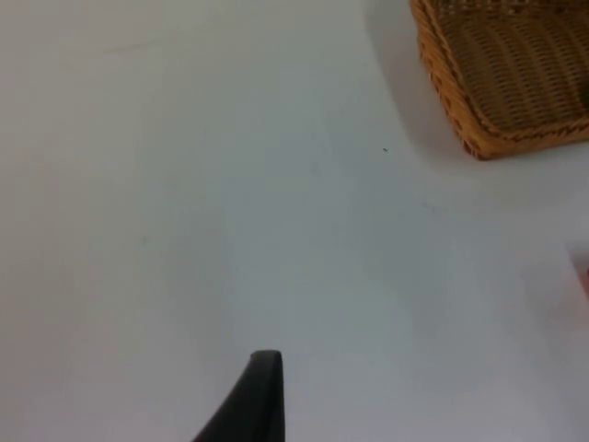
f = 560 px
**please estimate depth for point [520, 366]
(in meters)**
0.419 m.

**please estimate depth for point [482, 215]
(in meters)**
0.467 m.

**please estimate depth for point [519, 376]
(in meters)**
0.415 m.

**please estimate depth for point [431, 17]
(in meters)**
0.461 m.

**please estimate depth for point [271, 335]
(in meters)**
0.410 m.

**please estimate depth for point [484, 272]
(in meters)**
0.446 m.

